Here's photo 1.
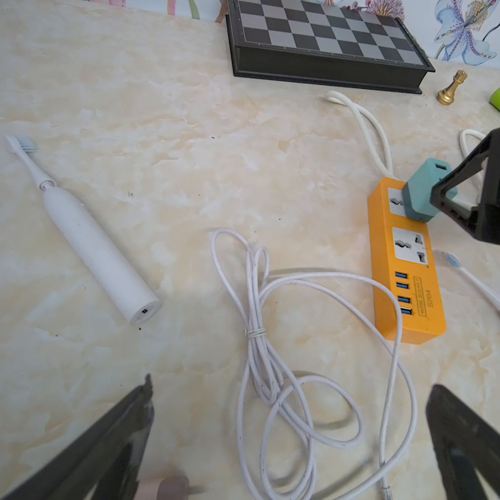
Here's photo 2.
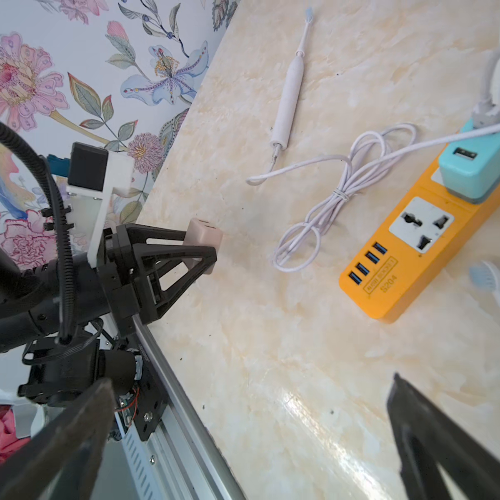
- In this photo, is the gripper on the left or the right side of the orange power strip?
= left
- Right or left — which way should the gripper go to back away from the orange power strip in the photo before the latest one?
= left
